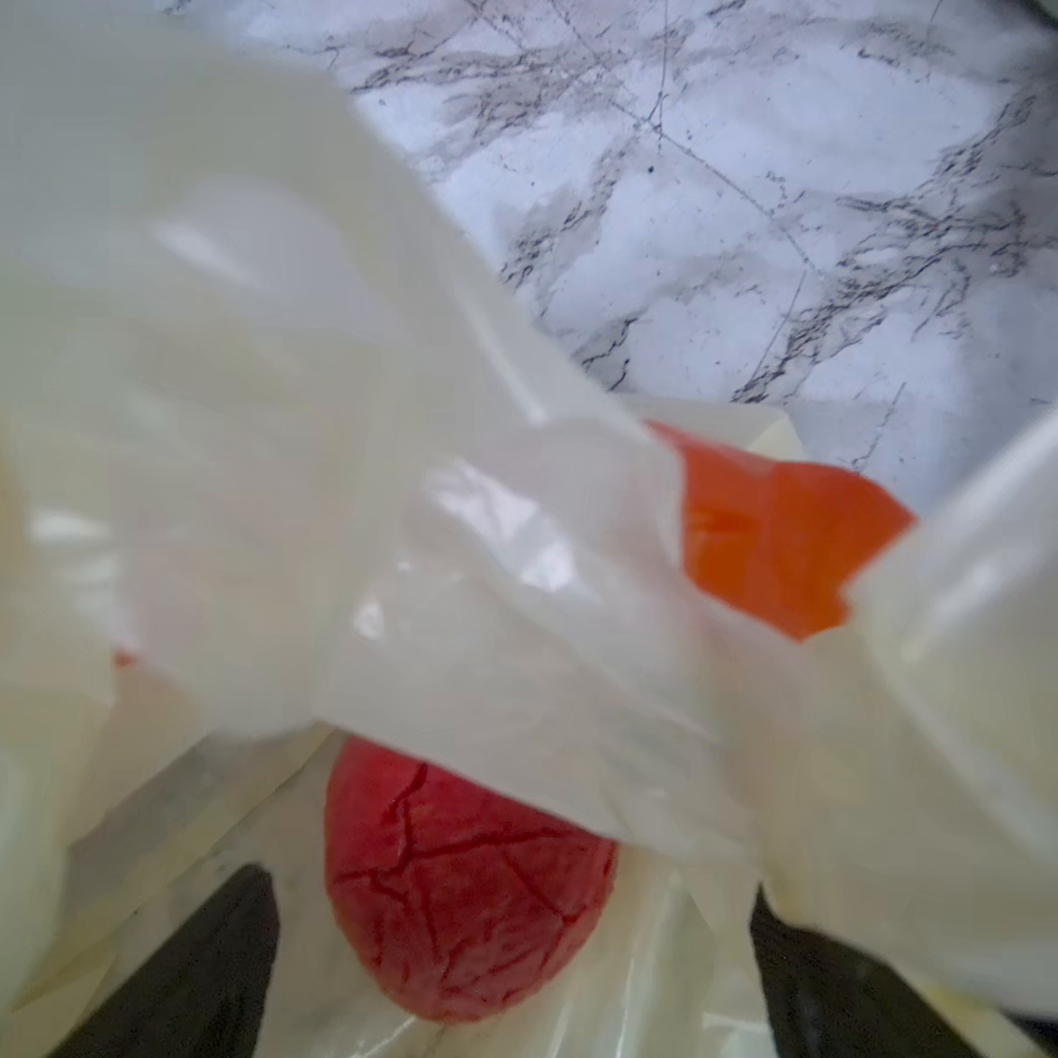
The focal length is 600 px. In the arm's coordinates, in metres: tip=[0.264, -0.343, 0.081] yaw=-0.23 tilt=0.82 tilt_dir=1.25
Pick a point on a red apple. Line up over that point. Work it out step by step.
Red apple: at (465, 899)
Going straight down, the gripper lands at: (492, 871)
Gap right in the picture ~ -0.005 m
Gap up in the picture ~ -0.004 m
Picture right, in the arm's axes = (cos(yaw), sin(yaw)) = (cos(-0.23), sin(-0.23)) = (0.974, -0.228)
Picture up, in the arm's axes = (-sin(yaw), cos(yaw)) = (0.228, 0.974)
Move = gap right * picture right + gap up * picture up = -0.005 * (0.974, -0.228) + (-0.004) * (0.228, 0.974) = (-0.006, -0.003) m
New position = tip + move = (0.264, -0.343) + (-0.006, -0.003) = (0.258, -0.346) m
Length of the move = sqrt((-0.006)**2 + (-0.003)**2) = 0.007 m
Lined up before the move (within 0.02 m)? 0.007 < 0.02, so yes
